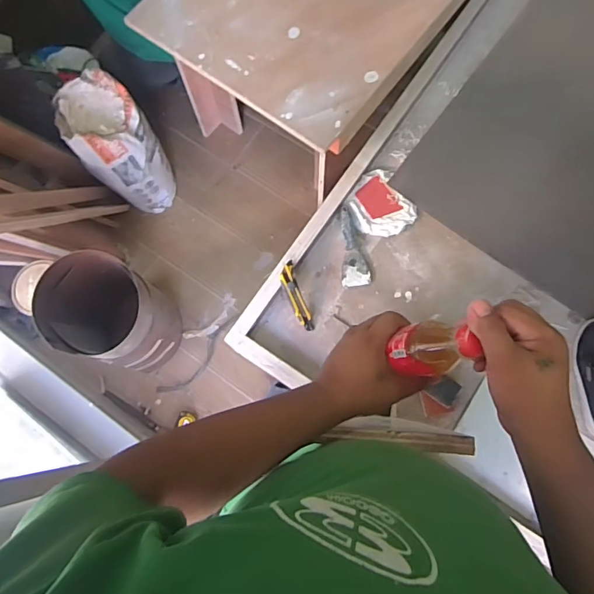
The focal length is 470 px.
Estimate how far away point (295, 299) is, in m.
1.099
